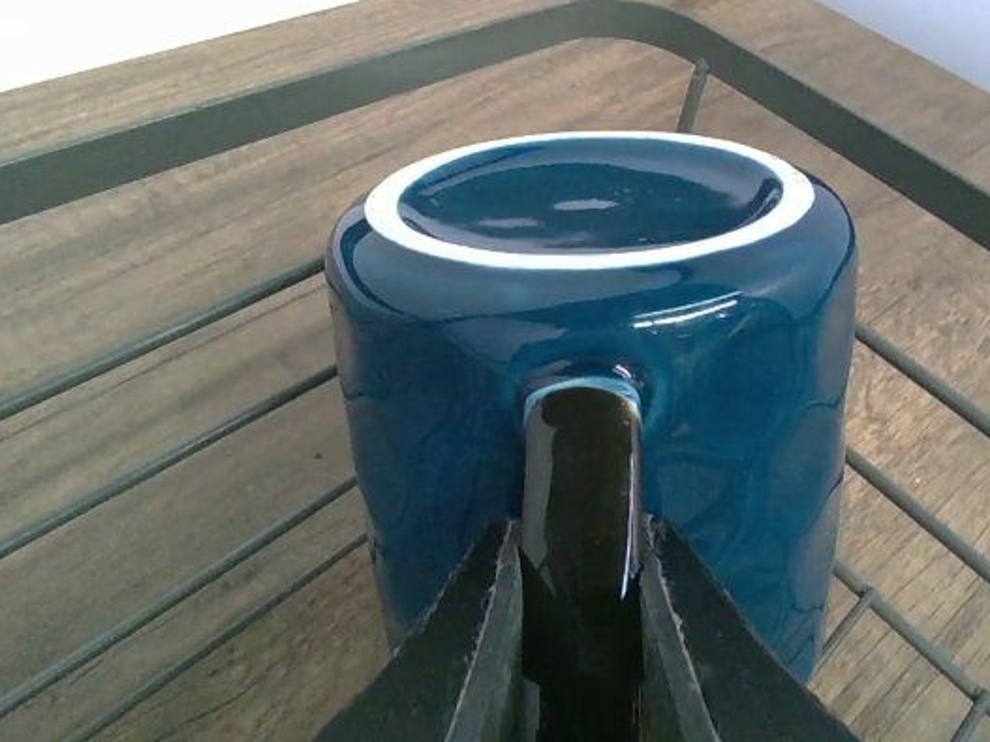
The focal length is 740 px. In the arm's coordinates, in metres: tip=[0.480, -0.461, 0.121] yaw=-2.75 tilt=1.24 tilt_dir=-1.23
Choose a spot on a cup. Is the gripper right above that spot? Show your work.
Cup: at (588, 310)
Going straight down, the gripper lands at: (581, 565)
Offset right in the image ≈ -0.003 m
Offset up in the image ≈ 0.017 m
Image right, in the arm's axes = (cos(yaw), sin(yaw)) = (cos(-2.75), sin(-2.75)) = (-0.924, -0.382)
Image up, in the arm's axes = (-sin(yaw), cos(yaw)) = (0.382, -0.924)
Move = offset right × image right + offset up × image up = -0.003 × (-0.924, -0.382) + 0.017 × (0.382, -0.924) = (0.009, -0.015) m
New position = tip + move = (0.480, -0.461) + (0.009, -0.015) = (0.489, -0.476) m
Length of the move = √(0.009² + (-0.015)²) = 0.017 m
Lined up (within 0.02 m)? 0.017 < 0.02, so yes
